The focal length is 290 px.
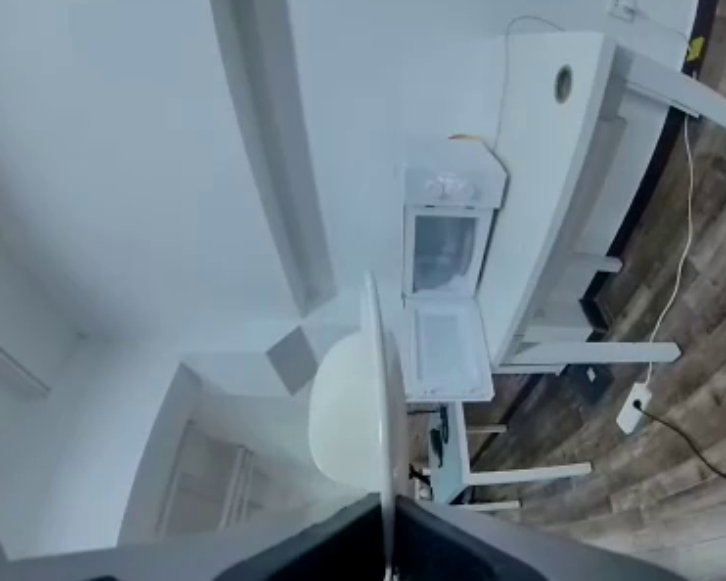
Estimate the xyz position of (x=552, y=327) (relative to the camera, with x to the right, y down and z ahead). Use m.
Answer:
(0.861, 0.145, 1.176)

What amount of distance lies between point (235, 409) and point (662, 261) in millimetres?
2809

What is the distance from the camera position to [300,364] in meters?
1.449

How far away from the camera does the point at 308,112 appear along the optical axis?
0.917 metres

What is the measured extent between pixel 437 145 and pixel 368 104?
0.856 feet

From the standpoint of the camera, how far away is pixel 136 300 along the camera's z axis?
1.344 m

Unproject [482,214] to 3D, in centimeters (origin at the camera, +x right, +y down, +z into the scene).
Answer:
(30.9, -21.0, 74.7)

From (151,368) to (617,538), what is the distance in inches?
95.49

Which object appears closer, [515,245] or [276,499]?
[515,245]

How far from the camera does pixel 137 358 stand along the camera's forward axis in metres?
1.411

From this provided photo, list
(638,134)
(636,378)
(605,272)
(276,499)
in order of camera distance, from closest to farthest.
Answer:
(638,134) → (636,378) → (605,272) → (276,499)

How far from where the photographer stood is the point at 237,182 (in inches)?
36.85

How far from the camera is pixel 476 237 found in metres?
0.808

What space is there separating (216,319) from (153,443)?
2.118 ft

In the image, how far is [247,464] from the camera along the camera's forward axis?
2992 mm

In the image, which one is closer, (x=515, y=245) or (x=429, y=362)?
(x=515, y=245)

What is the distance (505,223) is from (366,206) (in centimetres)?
56.3

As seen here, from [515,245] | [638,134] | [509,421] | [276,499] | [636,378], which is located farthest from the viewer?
[276,499]

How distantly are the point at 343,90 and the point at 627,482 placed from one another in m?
1.846

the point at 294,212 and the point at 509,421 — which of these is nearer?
the point at 294,212

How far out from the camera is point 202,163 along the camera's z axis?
0.893m

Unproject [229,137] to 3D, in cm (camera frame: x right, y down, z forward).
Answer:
(-39.7, -46.0, 84.0)

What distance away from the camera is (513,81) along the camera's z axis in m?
0.612
